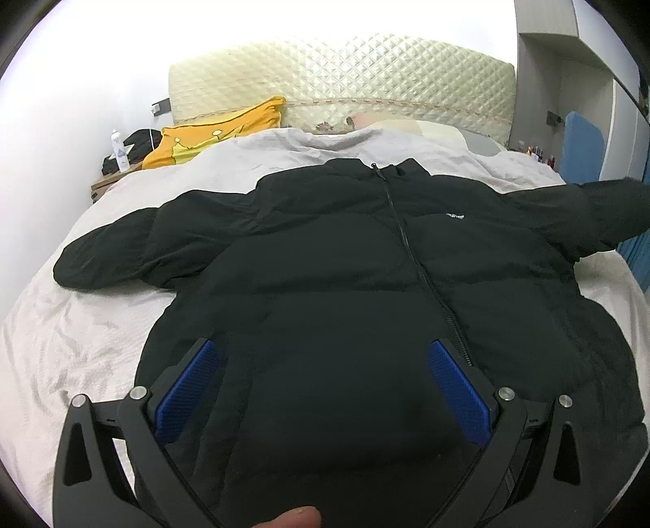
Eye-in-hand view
the camera and point (316, 372) more than 0.12 m apart? Answer yes or no.
Answer:
yes
Between point (517, 338) and point (119, 347), which is at greater depth?
Answer:
point (119, 347)
What is the depth value of point (306, 163)?
Answer:
0.576 m
Point (306, 163) is how far from point (429, 177)?
Answer:
0.307 m
Please report the distance between the lens and point (168, 232).
Answer:
0.307 m
